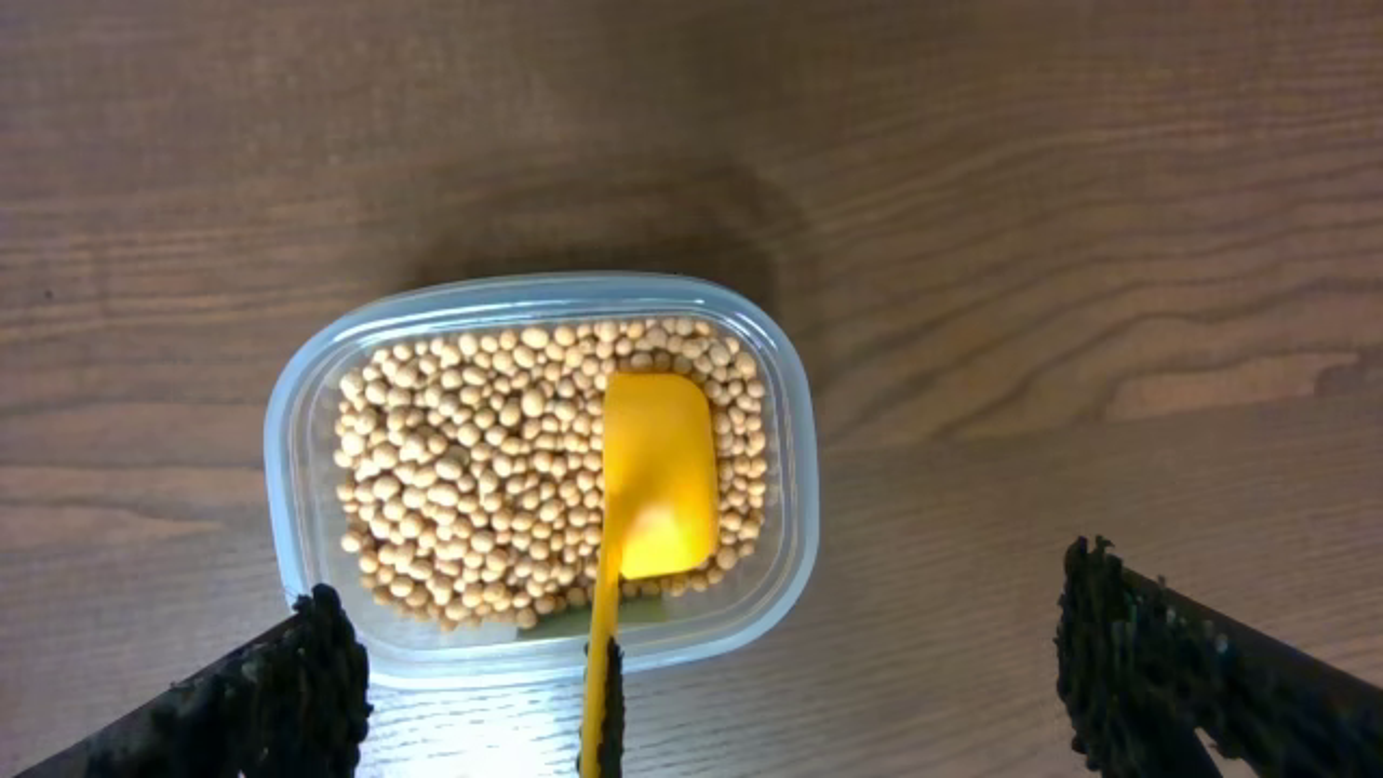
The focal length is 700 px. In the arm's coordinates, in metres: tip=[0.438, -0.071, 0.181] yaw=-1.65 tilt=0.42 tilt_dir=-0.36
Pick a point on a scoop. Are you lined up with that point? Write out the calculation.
Scoop: pixel (660, 450)
Spot straight below the gripper: (638, 495)
Offset right in the picture ≈ 0.007 m
Offset up in the picture ≈ 0.013 m
Picture right, in the arm's axes = (cos(yaw), sin(yaw)) = (cos(-1.65), sin(-1.65)) = (-0.079, -0.997)
Picture up, in the arm's axes = (-sin(yaw), cos(yaw)) = (0.997, -0.079)
Move = offset right · picture right + offset up · picture up = 0.007 · (-0.079, -0.997) + 0.013 · (0.997, -0.079) = (0.012, -0.008) m
Target = tip + move = (0.438, -0.071) + (0.012, -0.008) = (0.450, -0.079) m
Distance to move = √(0.012² + (-0.008)²) = 0.014 m
Lined up (within 0.02 m)? 0.014 < 0.02, so yes
